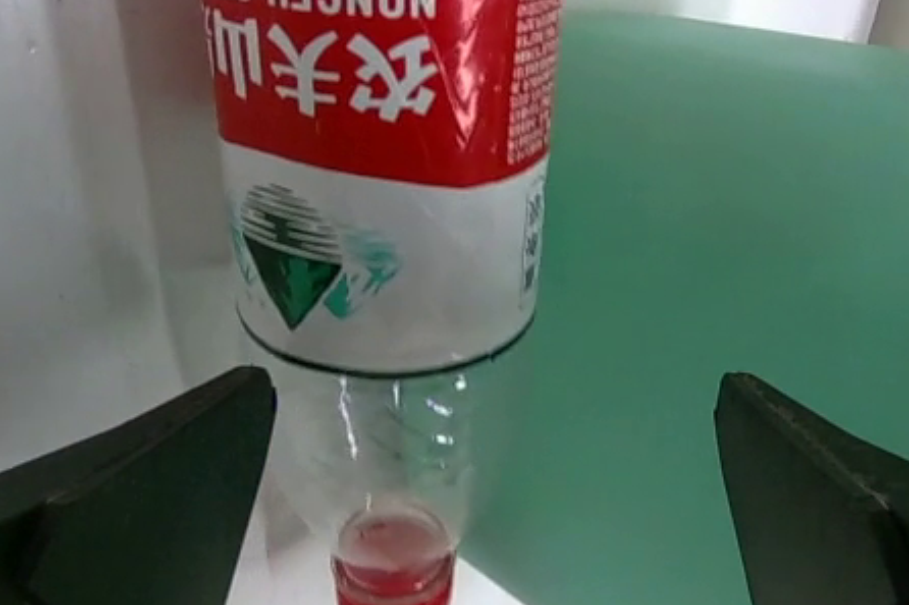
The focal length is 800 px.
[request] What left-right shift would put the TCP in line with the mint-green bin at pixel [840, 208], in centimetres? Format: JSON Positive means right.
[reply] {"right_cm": 6.8}
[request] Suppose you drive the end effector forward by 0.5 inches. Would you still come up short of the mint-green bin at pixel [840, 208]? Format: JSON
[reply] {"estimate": true}
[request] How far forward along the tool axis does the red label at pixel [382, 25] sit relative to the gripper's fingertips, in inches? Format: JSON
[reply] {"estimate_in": 0.8}
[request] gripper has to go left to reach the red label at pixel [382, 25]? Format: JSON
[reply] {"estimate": true}
